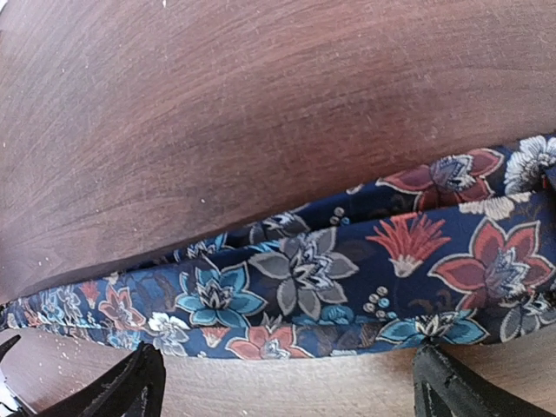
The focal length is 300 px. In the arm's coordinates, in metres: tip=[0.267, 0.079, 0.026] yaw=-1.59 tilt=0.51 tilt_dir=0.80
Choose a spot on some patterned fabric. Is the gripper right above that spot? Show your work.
Patterned fabric: pixel (437, 251)
Where the gripper would land: (298, 349)
Gap right in the image ≈ 0.045 m
Gap up in the image ≈ 0.043 m
Image right, in the arm's axes = (cos(yaw), sin(yaw)) = (cos(-1.59), sin(-1.59)) = (-0.019, -1.000)
Image up, in the arm's axes = (-sin(yaw), cos(yaw)) = (1.000, -0.019)
Move = gap right · image right + gap up · image up = 0.045 · (-0.019, -1.000) + 0.043 · (1.000, -0.019) = (0.042, -0.046) m
New position = tip + move = (0.267, 0.079) + (0.042, -0.046) = (0.309, 0.033) m
Distance to move = √(0.042² + (-0.046)²) = 0.062 m
Lined up (within 0.02 m)? 0.062 ≥ 0.02, so no
